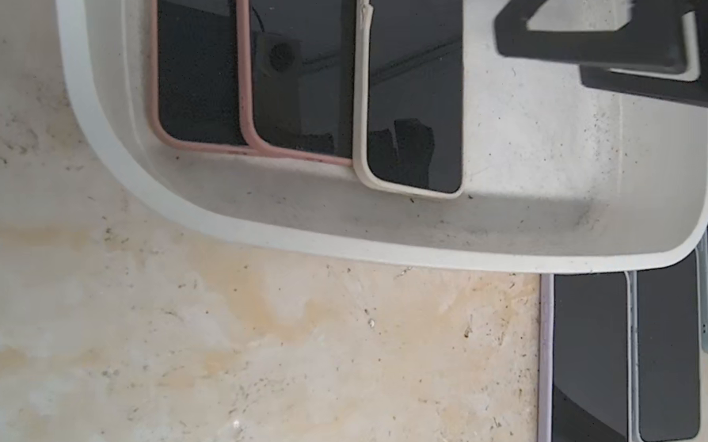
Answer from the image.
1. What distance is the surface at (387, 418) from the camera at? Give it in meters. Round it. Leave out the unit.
0.30
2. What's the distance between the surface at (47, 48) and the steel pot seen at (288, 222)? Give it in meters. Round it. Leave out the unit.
no steel pot in this image
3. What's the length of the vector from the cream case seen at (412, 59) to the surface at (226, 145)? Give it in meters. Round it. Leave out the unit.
0.11
